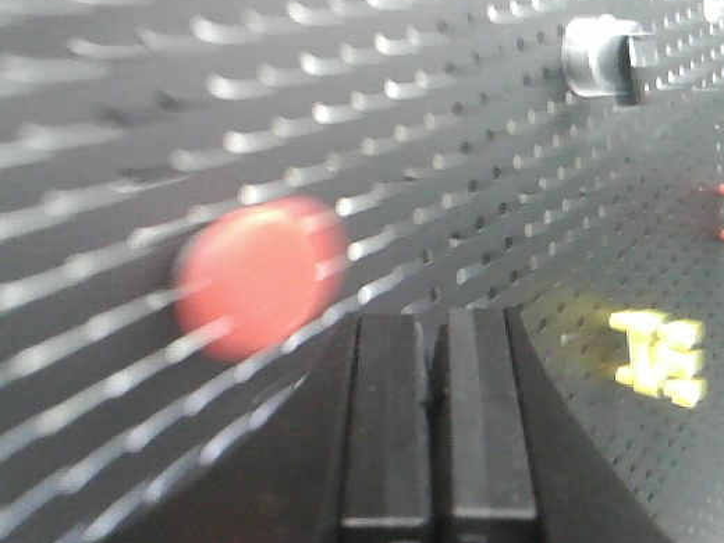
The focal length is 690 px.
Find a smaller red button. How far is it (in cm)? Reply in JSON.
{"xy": [261, 274], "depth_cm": 18.5}
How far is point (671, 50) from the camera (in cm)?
40.4
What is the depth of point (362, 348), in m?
0.098
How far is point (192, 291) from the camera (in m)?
0.173
